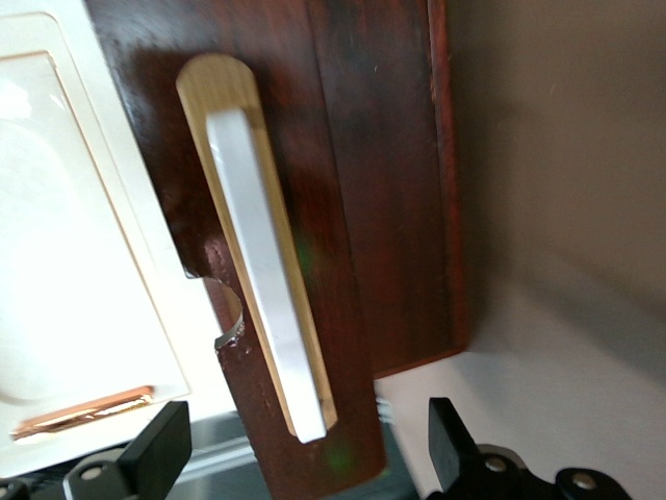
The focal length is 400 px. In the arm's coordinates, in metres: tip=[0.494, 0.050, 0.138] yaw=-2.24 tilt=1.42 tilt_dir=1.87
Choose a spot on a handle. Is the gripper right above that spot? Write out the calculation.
Handle: pixel (215, 83)
Where the gripper would land: (629, 291)
Offset right in the picture ≈ -0.110 m
Offset up in the picture ≈ 0.058 m
Picture right, in the arm's axes = (cos(yaw), sin(yaw)) = (cos(-2.24), sin(-2.24)) = (-0.620, -0.784)
Picture up, in the arm's axes = (-sin(yaw), cos(yaw)) = (0.784, -0.620)
Move = offset right × picture right + offset up × picture up = -0.110 × (-0.620, -0.784) + 0.058 × (0.784, -0.620) = (0.114, 0.050) m
New position = tip + move = (0.494, 0.050) + (0.114, 0.050) = (0.608, 0.100) m
Length of the move = √(0.114² + 0.050²) = 0.124 m
Lined up (within 0.02 m)? 0.124 ≥ 0.02, so no
